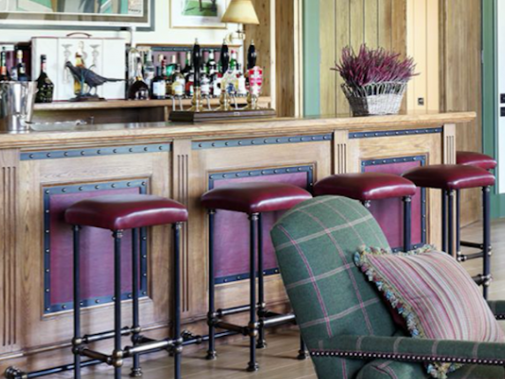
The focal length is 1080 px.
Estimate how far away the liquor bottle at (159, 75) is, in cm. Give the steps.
Edge pixels: (162, 56), (162, 98)
Actual size ≈ 26.8 cm
Size in the image = 98 - 56 = 42 px
Depth = focal length × actual size / size in the image = 1080 × 26.8 / 42 = 689.1 cm
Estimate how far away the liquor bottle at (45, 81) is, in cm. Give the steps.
Edge pixels: (45, 55), (44, 103)
Actual size ≈ 27.4 cm
Size in the image = √((45 - 44)² + (103 - 55)²) = 48 px
Depth = focal length × actual size / size in the image = 1080 × 27.4 / 48 = 616.5 cm
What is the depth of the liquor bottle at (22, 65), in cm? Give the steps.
Edge pixels: (18, 49), (23, 81)
Actual size ≈ 18.9 cm
Size in the image = √((23 - 18)² + (81 - 49)²) = 32 px
Depth = focal length × actual size / size in the image = 1080 × 18.9 / 32 = 637.9 cm
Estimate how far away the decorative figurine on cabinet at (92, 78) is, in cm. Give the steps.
Edge pixels: (73, 79), (124, 79)
Actual size ≈ 30.8 cm
Size in the image = 124 - 73 = 51 px
Depth = focal length × actual size / size in the image = 1080 × 30.8 / 51 = 652.2 cm
